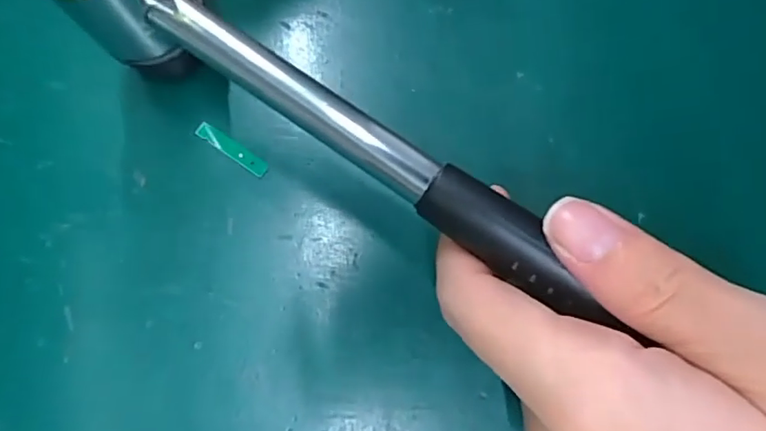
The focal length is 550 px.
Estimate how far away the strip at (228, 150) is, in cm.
18.4
